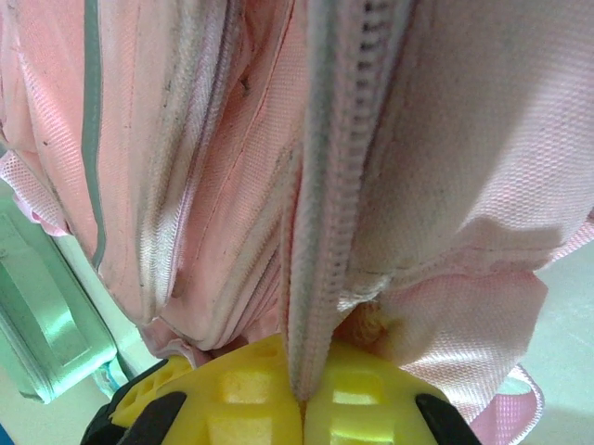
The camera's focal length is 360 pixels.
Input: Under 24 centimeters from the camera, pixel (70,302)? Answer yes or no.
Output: no
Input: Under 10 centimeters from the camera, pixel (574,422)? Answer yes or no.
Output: no
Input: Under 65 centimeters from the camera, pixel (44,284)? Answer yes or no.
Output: yes
